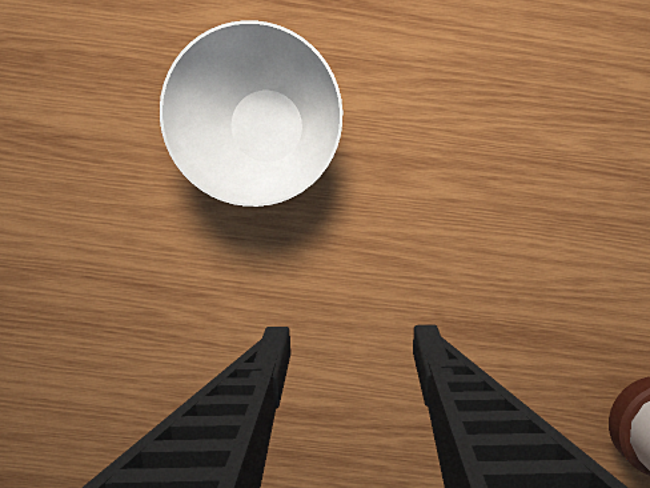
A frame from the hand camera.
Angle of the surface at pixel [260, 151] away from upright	90 deg
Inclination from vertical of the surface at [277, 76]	39 deg
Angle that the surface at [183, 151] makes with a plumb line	26 deg
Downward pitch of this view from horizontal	82 deg
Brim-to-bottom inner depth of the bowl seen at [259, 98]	5 centimeters
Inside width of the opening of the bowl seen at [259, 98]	13 centimeters
